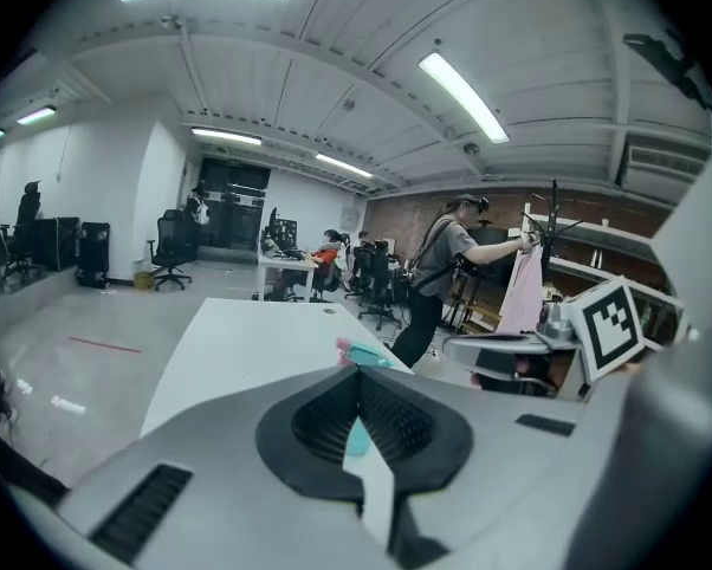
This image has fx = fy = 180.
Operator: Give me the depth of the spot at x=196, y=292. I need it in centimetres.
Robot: 210.0
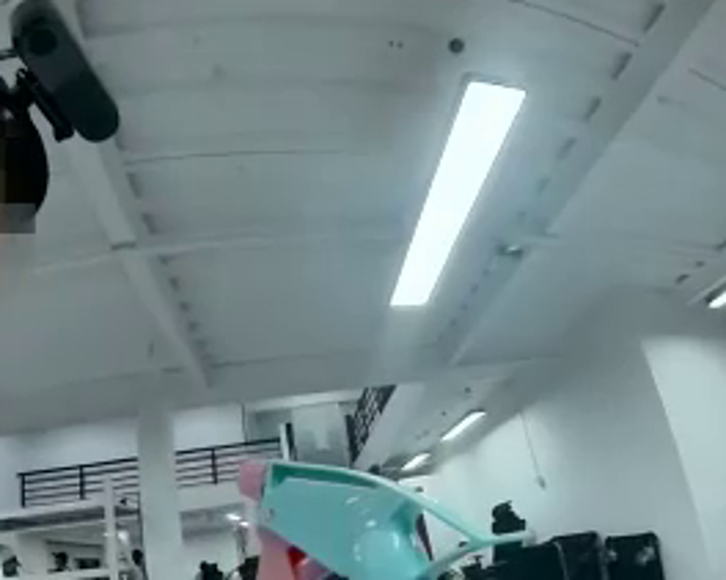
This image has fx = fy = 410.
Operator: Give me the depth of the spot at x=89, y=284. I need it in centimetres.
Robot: 225.3
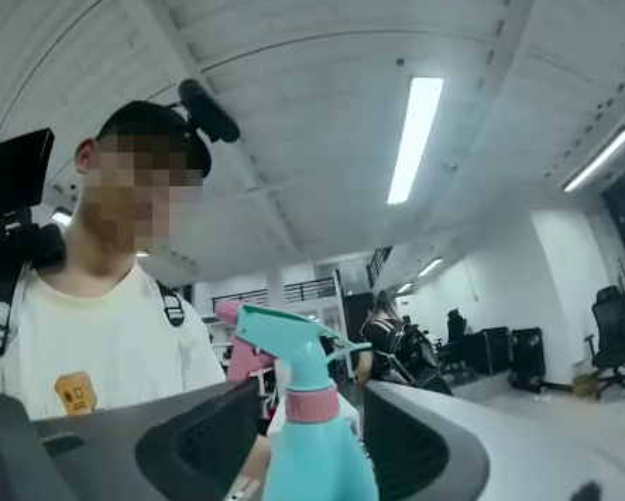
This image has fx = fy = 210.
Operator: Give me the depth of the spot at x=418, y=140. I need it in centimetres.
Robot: 134.9
